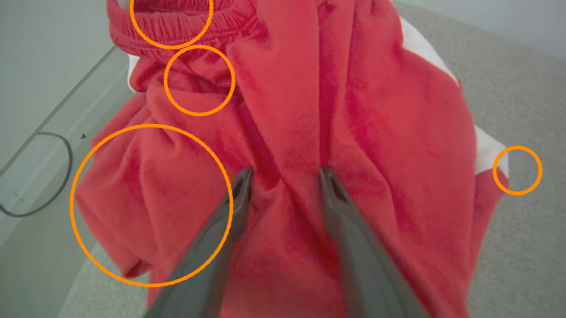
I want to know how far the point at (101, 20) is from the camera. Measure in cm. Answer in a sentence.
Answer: By my estimate, the point at (101, 20) is 56.2 centimeters from the camera.
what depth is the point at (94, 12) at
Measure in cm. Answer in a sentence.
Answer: The distance between the lens and the point at (94, 12) is 53.6 centimeters.
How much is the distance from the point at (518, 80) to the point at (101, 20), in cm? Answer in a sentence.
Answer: A string stretched from the point at (518, 80) to the point at (101, 20) would measure 87.9 centimeters.
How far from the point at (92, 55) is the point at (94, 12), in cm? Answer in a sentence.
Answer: The point at (92, 55) lies at a distance from the point at (94, 12) of about 11.4 centimeters.
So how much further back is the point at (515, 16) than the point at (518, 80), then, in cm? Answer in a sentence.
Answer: The depth of the point at (515, 16) exceeds that of the point at (518, 80) by 9.7 centimeters.
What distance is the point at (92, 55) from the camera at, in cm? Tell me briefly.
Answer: The depth of the point at (92, 55) is 58.5 centimeters.
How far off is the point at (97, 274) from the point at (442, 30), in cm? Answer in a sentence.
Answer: In the real scene, the point at (442, 30) and the point at (97, 274) are separated by 37.5 centimeters, point to point.
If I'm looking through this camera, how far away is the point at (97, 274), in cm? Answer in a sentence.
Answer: The camera's distance to the point at (97, 274) comes out to 14.7 centimeters.
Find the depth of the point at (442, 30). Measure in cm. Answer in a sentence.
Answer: The point at (442, 30) has a depth from the camera of 21.4 centimeters.
